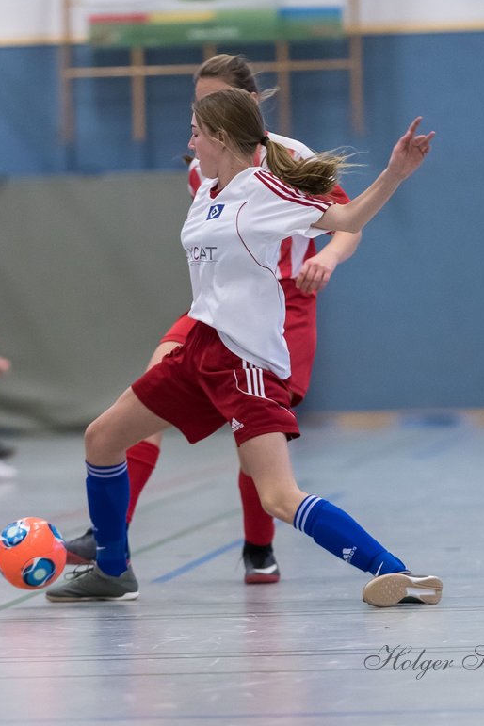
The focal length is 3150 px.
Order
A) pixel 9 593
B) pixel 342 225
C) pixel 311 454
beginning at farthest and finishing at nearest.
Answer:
pixel 311 454 > pixel 9 593 > pixel 342 225

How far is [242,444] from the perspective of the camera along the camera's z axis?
775 cm

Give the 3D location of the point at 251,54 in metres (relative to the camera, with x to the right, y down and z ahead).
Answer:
(0.08, -2.52, 25.67)

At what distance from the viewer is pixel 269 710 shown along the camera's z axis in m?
5.60

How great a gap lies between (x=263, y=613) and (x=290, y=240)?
152cm

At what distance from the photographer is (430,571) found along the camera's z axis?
9.02m

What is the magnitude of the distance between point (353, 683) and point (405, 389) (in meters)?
20.0

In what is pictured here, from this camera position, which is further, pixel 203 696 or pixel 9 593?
pixel 9 593

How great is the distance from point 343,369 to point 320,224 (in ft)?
60.1

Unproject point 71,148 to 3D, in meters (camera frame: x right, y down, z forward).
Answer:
(-1.42, -1.78, 26.07)

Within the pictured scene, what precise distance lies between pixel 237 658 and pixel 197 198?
1.83 m

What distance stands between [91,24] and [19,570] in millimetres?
17325

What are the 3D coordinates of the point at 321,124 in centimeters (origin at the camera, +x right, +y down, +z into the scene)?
(65, -195, 2582)

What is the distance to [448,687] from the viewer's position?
584cm

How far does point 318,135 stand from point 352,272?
1.16m

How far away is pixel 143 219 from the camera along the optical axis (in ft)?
83.9

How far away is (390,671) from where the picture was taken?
6150 millimetres

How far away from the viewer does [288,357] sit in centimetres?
787

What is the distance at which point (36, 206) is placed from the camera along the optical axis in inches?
1014

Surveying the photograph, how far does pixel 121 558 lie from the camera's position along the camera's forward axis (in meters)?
8.36

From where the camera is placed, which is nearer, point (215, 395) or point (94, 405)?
point (215, 395)

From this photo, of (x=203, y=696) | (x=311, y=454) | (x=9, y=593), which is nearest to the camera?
(x=203, y=696)

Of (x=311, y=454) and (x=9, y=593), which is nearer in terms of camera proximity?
(x=9, y=593)
